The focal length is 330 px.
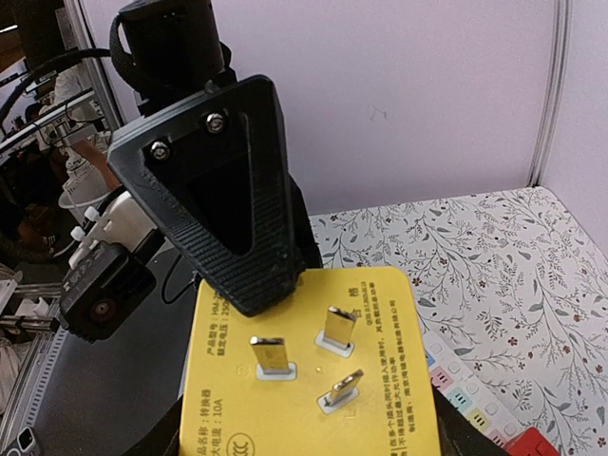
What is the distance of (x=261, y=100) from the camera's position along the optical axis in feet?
0.33

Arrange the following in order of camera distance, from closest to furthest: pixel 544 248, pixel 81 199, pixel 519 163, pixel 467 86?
1. pixel 544 248
2. pixel 467 86
3. pixel 519 163
4. pixel 81 199

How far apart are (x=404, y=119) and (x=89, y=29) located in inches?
28.56

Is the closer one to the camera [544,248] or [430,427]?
[430,427]

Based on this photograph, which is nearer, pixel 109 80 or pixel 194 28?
pixel 194 28

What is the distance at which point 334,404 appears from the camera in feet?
0.21

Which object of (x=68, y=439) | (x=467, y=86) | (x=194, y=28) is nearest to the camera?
(x=194, y=28)

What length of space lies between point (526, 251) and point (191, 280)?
0.70 metres

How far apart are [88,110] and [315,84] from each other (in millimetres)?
572

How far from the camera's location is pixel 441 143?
2.296 feet

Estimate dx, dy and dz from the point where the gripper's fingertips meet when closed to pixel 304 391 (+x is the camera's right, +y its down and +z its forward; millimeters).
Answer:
(-1, -15, -25)

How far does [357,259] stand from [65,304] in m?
0.55

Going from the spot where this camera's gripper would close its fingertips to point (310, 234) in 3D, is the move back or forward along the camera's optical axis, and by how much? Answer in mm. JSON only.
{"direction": "forward", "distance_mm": 102}

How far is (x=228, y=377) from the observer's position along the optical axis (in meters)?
0.07

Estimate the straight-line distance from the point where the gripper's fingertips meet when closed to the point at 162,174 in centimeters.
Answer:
8.8

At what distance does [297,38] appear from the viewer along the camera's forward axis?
55.4 centimetres

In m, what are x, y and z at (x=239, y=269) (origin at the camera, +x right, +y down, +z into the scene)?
(-0.017, 0.011, 0.081)

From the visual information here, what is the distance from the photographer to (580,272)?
0.49 metres

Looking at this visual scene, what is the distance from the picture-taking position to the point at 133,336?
55.1 cm

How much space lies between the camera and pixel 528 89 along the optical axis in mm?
593

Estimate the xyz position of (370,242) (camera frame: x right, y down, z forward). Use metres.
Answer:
(0.134, 0.034, 0.656)

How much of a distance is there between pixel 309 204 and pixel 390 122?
11.25 inches

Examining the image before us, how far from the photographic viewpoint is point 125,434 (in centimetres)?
39.6

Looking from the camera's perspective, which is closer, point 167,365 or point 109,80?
point 167,365

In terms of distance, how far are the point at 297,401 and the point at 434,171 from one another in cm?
77.1

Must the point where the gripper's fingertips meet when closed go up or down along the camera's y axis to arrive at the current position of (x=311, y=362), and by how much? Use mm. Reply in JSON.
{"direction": "up", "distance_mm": 20}

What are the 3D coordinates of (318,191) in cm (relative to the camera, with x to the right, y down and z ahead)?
(3.2, -8.5, 78.4)
